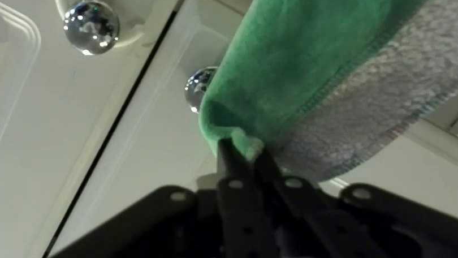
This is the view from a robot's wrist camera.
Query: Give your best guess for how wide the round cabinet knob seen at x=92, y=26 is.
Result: The round cabinet knob seen at x=92, y=26: about 1.2 inches.
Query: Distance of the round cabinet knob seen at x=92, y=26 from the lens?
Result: Its depth is about 9.2 inches.
